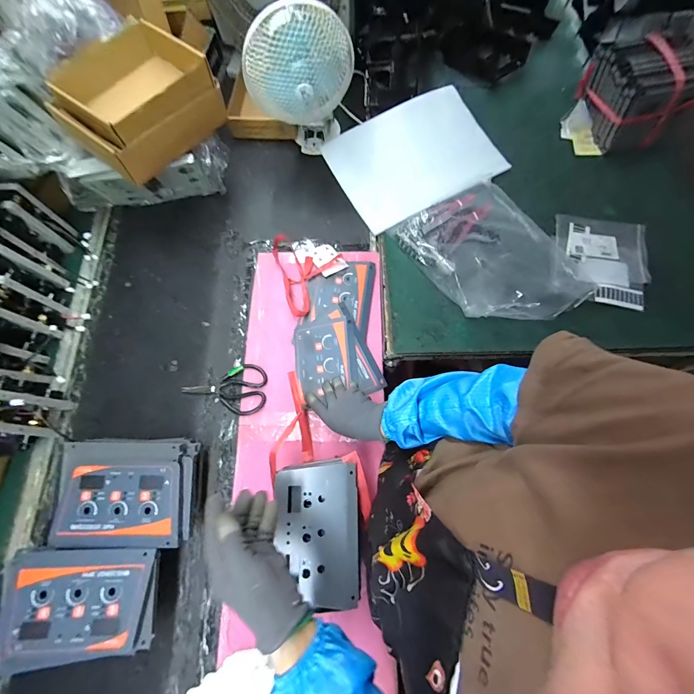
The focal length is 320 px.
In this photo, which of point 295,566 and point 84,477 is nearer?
point 295,566

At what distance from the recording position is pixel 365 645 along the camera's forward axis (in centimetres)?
52.9

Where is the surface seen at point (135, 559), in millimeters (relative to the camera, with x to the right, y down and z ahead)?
(-329, 330, 504)

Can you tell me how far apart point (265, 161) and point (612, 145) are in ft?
2.957

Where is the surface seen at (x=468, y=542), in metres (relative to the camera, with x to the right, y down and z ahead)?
(0.099, 0.160, 0.265)

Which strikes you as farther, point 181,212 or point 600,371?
point 181,212

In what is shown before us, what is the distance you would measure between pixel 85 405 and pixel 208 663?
528mm

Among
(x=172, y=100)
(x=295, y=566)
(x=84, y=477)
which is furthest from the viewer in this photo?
(x=172, y=100)

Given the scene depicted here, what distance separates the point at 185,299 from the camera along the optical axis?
73.1 centimetres

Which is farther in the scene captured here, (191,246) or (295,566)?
(191,246)

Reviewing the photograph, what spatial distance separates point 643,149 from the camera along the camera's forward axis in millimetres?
806

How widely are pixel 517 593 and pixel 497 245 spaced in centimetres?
69.6

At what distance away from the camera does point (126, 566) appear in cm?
50.0

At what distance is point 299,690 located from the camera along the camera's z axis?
0.980 feet

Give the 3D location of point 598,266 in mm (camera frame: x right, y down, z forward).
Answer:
(582, -185, 750)

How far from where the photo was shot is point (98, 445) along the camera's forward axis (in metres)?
0.563

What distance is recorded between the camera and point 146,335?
710 mm

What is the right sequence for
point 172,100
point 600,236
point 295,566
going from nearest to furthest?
point 295,566
point 172,100
point 600,236

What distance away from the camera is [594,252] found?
0.765 meters

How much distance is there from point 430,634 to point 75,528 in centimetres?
55.3

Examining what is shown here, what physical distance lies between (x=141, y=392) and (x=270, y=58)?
0.696 metres

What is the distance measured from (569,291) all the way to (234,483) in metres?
0.817

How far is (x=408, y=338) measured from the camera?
27.67 inches
